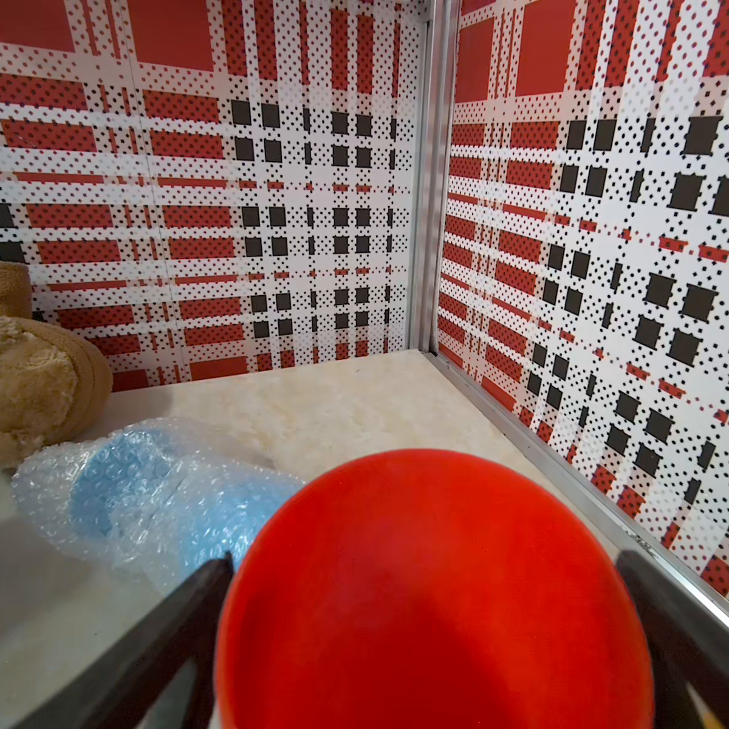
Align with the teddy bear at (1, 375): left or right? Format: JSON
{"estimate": "left"}

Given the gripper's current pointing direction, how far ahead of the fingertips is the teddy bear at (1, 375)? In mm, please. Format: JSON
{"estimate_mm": 211}

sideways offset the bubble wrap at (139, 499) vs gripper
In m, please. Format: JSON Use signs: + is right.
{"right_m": -0.168}

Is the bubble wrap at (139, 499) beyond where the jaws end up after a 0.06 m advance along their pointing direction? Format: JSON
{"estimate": true}

